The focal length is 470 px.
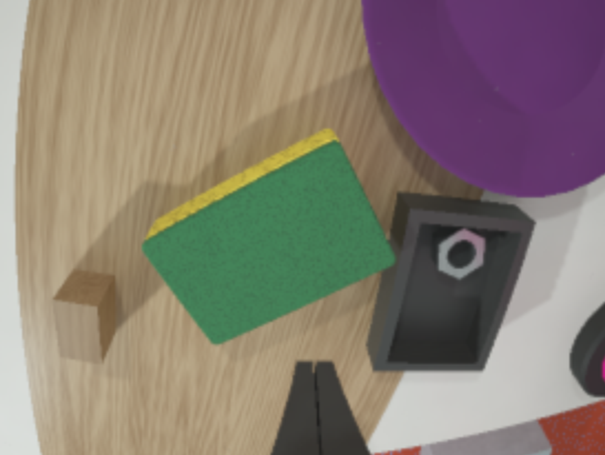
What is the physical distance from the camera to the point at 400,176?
237mm

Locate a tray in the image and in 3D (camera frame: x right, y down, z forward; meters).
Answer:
(437, 300), at (0.079, 0.042, 0.266)

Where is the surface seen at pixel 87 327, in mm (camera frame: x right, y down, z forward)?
(-112, 51, 225)

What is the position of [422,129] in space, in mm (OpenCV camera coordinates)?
(54, -45, 207)

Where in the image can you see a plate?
(519, 16)

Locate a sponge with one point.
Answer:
(269,240)

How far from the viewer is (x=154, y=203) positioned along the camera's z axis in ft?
0.770

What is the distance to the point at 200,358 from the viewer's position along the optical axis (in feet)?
0.909

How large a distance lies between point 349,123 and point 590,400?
307 millimetres

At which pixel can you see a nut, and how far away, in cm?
(464, 258), 24.9 cm

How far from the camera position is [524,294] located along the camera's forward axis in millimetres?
274

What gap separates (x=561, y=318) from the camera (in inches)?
11.20

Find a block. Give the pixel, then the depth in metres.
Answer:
(85, 316), 0.222 metres

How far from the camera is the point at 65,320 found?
0.223 metres

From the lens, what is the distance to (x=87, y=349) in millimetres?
231

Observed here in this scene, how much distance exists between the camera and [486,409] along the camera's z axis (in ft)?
1.033
